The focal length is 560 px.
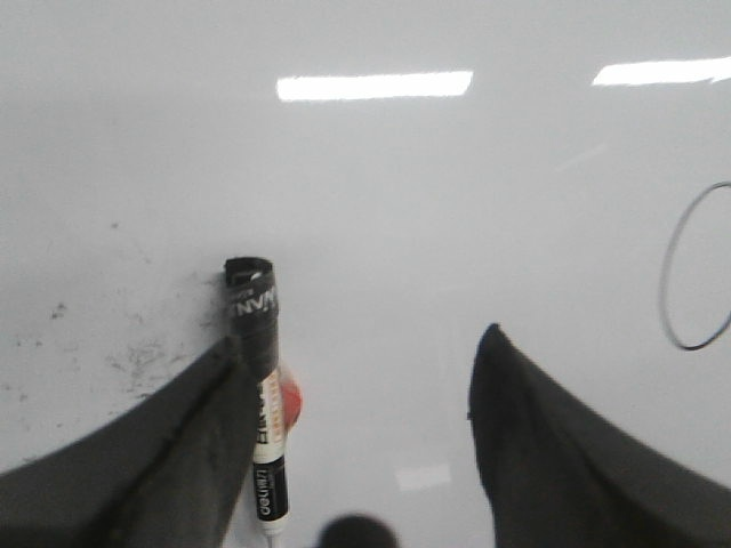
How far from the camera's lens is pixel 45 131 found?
8.38 inches

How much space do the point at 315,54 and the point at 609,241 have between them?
16.8 centimetres

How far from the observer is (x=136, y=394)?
0.246m

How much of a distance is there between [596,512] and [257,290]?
0.534 ft

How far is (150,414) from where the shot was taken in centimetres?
8.4

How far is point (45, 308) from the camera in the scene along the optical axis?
229mm

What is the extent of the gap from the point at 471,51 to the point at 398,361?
0.474 feet

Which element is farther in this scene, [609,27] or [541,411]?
[609,27]

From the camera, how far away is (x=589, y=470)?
74 millimetres

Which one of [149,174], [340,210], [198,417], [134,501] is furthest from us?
[340,210]

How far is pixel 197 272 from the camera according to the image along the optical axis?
239 millimetres

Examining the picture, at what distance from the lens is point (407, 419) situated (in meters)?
0.280

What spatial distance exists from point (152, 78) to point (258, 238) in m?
0.074

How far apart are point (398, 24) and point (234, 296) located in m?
0.127

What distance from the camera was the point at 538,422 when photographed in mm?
90

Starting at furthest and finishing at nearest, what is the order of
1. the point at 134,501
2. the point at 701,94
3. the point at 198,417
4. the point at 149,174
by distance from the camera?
the point at 701,94, the point at 149,174, the point at 198,417, the point at 134,501

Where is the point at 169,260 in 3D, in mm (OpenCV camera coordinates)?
(-82, 5, 235)

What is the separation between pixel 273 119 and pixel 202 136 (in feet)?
0.095

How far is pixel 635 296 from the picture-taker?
0.290 m

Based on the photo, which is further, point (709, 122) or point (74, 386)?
point (709, 122)

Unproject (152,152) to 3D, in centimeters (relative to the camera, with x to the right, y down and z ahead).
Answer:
(-8.5, -3.8, 22.3)

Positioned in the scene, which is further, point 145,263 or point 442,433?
point 442,433

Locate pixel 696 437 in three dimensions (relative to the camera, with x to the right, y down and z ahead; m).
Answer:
(0.188, 0.108, 0.322)
